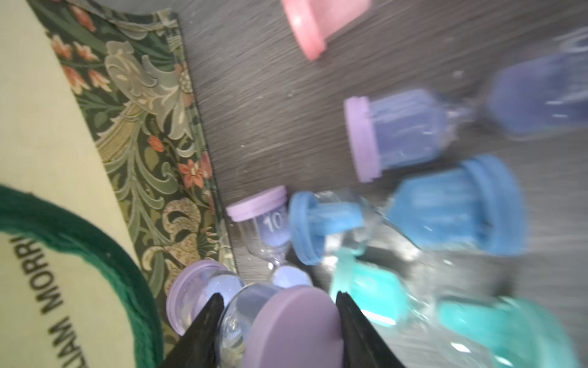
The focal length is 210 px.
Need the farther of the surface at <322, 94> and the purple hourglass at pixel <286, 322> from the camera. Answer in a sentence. My answer is the surface at <322, 94>.
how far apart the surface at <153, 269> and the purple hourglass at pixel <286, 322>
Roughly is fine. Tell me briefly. Roughly 119 mm.
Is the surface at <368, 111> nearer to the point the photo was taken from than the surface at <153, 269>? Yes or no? yes
